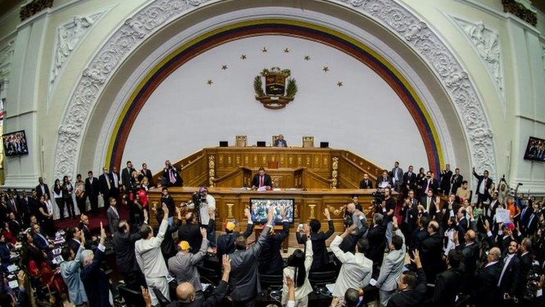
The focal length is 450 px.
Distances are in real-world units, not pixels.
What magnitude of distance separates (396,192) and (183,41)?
351 inches

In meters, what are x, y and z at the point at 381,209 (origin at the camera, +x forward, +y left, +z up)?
(9.72, -2.37, -1.21)

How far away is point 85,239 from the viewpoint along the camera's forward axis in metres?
7.86

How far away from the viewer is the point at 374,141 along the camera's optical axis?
1687cm

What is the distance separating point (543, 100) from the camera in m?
14.6

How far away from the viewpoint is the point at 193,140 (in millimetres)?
16997

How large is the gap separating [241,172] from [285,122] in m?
3.25

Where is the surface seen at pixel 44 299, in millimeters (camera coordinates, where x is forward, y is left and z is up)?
(6572, 3300, -2101)

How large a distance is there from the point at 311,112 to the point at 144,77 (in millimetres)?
6226

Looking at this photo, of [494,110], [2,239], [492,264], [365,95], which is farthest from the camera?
[365,95]

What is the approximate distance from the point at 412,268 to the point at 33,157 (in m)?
11.9

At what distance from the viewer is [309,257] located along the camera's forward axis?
600cm

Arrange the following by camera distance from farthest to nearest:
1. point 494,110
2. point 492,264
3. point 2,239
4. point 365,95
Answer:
point 365,95
point 494,110
point 2,239
point 492,264

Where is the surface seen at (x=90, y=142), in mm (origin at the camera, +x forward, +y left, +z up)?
(14919, 5983, 375)

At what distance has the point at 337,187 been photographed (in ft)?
53.2

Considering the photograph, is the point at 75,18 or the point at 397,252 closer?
the point at 397,252

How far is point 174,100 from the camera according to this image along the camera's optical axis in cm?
1672

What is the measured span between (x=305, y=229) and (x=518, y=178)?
999cm

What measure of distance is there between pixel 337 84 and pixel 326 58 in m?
1.06

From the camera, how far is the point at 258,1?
1541 centimetres

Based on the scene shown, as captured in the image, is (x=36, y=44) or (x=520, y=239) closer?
(x=520, y=239)

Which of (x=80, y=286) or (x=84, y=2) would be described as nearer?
(x=80, y=286)

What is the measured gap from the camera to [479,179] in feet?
44.6
